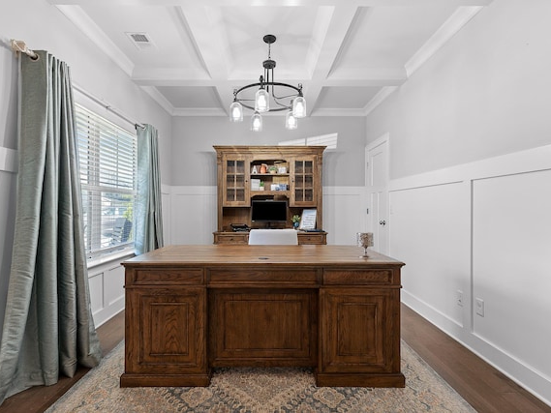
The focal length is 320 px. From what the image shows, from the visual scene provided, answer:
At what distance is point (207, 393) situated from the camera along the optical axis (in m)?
1.89

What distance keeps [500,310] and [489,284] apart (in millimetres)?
188

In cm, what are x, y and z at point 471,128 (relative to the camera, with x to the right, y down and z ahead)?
(154, -62, 254)

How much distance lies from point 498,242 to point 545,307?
500mm

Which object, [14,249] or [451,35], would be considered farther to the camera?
[451,35]

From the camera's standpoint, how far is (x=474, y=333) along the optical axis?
8.17ft

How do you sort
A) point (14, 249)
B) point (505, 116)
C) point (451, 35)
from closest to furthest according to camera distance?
point (14, 249), point (505, 116), point (451, 35)

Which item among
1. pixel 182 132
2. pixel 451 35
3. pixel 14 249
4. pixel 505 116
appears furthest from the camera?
pixel 182 132

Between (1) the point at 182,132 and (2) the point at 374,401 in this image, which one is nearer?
(2) the point at 374,401

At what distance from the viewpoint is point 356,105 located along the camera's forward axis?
486 centimetres

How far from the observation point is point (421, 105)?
3.30 meters

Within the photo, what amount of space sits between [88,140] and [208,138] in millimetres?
2325

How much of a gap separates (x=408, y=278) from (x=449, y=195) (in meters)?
1.26

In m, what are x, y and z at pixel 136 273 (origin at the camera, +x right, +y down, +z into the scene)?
(-0.86, 0.41, 1.93)

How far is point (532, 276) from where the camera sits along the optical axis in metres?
1.98

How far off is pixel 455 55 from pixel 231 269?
101 inches

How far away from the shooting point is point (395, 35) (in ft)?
9.54

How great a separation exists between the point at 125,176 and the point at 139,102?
3.16 feet

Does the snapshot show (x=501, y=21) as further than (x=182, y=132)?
No

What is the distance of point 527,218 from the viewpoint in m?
2.01

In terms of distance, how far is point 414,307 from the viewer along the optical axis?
11.4ft

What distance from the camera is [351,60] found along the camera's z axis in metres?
3.37

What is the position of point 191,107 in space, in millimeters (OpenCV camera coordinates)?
(-1315, -1536, 4877)
